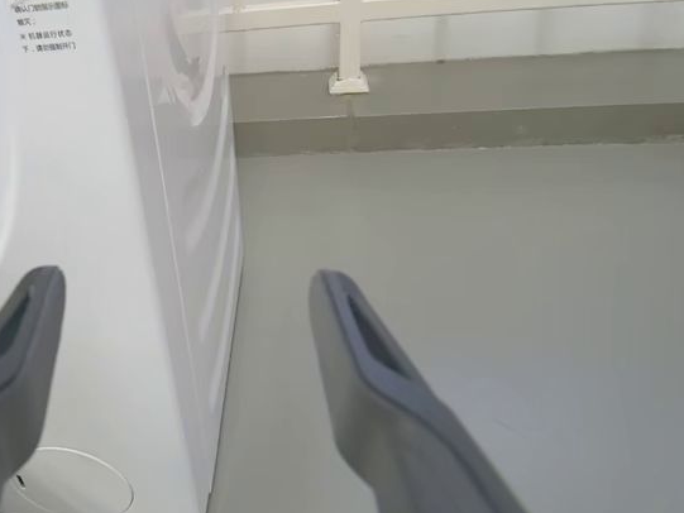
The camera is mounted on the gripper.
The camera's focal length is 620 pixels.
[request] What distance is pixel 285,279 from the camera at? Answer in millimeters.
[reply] 847
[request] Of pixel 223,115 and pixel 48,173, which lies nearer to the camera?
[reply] pixel 48,173
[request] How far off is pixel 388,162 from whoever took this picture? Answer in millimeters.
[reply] 1103
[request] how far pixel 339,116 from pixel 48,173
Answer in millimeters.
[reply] 790
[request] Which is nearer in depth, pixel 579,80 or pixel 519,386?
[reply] pixel 519,386
